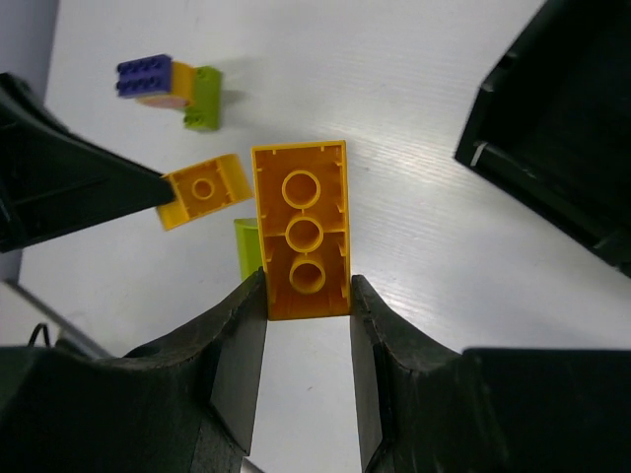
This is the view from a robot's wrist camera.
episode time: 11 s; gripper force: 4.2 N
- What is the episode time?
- The episode time is 11 s.
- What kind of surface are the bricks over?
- They are over a smooth, pale grey-white surface.
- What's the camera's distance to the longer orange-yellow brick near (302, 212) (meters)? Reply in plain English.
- Its depth is about 0.137 metres.
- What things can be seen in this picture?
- Toy bricks, black gripper parts, a black bin-like object
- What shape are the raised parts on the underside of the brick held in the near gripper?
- Round, hollow tubes
